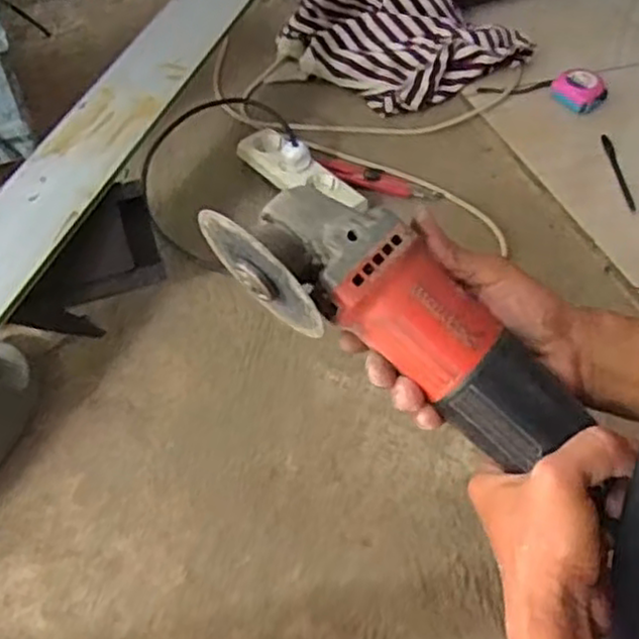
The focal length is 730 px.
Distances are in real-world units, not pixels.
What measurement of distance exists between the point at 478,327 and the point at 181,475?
0.38 meters

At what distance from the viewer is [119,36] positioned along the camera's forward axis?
1.18 metres

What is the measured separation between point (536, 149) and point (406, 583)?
61.2cm

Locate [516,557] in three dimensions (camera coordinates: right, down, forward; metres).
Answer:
(0.101, 0.122, 0.382)

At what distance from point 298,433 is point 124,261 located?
0.24m

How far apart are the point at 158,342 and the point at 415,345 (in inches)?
17.70

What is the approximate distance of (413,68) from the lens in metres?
1.05

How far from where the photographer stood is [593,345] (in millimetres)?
436

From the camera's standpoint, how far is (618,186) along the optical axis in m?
0.94

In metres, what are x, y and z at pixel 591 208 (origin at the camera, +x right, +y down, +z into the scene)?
(0.343, -0.140, 0.908)

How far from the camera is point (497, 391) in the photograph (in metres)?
0.40

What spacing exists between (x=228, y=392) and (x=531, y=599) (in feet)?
1.43

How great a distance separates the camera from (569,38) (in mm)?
1261

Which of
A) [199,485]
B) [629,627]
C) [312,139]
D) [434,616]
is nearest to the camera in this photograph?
[629,627]

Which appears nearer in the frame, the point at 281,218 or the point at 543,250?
the point at 281,218

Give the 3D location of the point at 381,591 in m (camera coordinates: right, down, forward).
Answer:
(0.052, 0.226, 0.627)

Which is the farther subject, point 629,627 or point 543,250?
point 543,250

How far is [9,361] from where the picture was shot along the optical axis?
75.1cm

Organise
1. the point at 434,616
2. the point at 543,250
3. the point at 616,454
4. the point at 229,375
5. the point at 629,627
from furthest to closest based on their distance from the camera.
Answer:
the point at 543,250 → the point at 229,375 → the point at 434,616 → the point at 629,627 → the point at 616,454

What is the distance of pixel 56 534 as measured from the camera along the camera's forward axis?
0.66m

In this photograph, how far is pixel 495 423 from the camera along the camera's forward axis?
1.319 feet

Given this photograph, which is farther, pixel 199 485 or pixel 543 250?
pixel 543 250

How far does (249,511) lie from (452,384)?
12.76 inches
